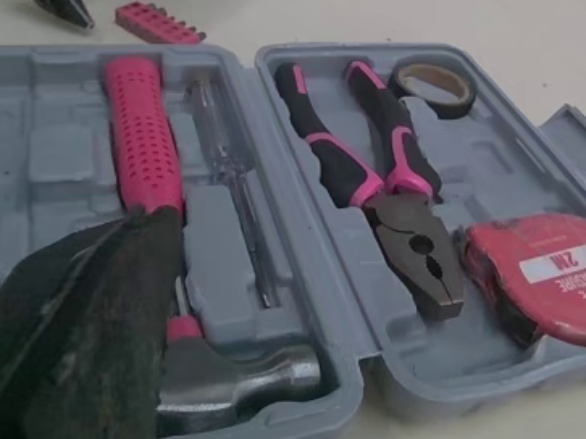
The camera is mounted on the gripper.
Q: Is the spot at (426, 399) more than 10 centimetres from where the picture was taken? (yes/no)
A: Yes
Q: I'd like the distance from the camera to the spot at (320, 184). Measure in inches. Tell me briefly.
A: The camera sees the spot at (320, 184) at a depth of 10.0 inches.
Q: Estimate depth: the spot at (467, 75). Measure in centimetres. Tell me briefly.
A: Looking through the camera, the spot at (467, 75) is about 32.4 centimetres away.
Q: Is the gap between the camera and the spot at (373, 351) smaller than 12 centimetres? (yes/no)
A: No
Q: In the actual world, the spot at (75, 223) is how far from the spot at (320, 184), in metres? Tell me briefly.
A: The straight-line distance between the spot at (75, 223) and the spot at (320, 184) is 0.090 metres.
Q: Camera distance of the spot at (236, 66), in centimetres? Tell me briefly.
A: Measured from the camera, the spot at (236, 66) is 29.3 centimetres away.
